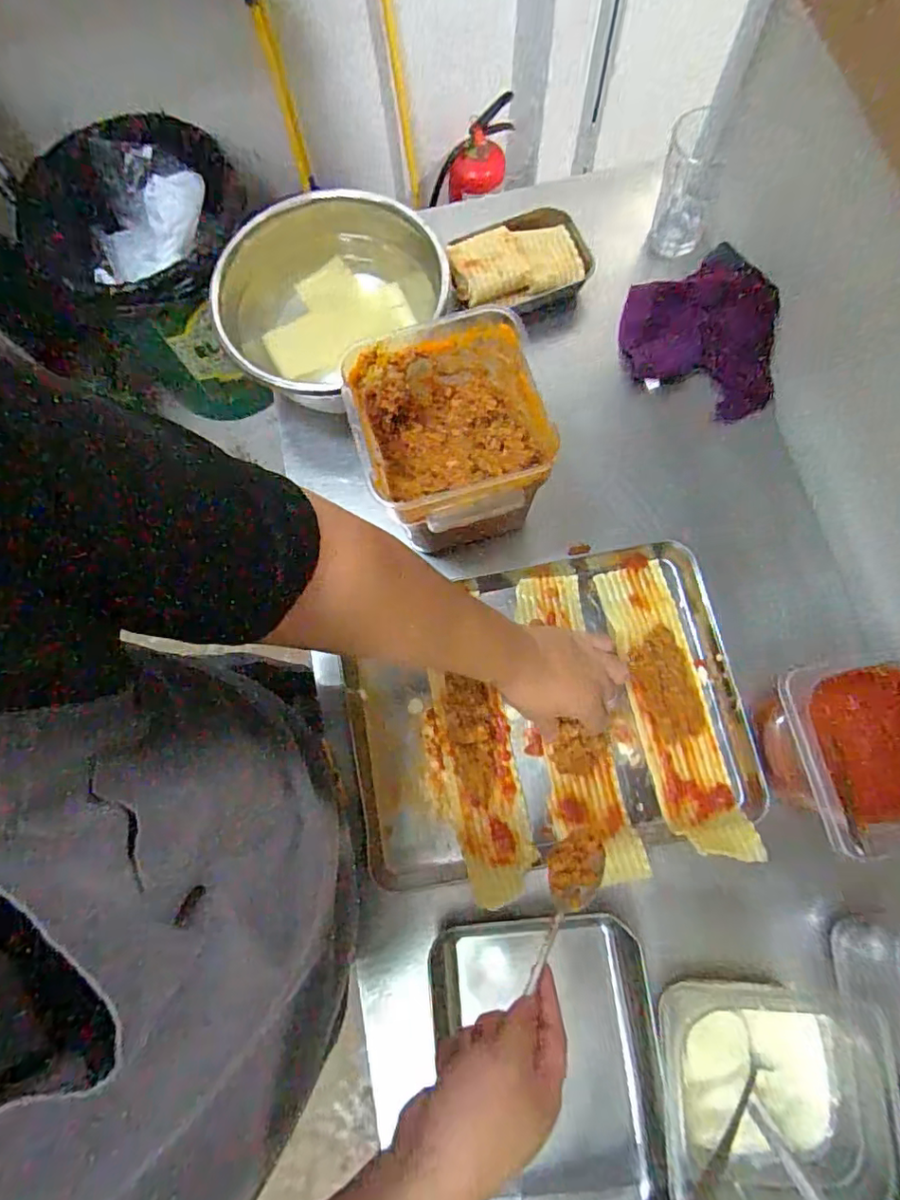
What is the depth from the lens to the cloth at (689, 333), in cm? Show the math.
Edges: (726, 243), (726, 423)
Physical size across the line of sight ~ 21.9 cm
Size in the image = 423 - 243 = 180 px
Focal length ~ 570 px
Depth = focal length * physical size / size in the image = 570 * 21.9 / 180 = 69.3 cm
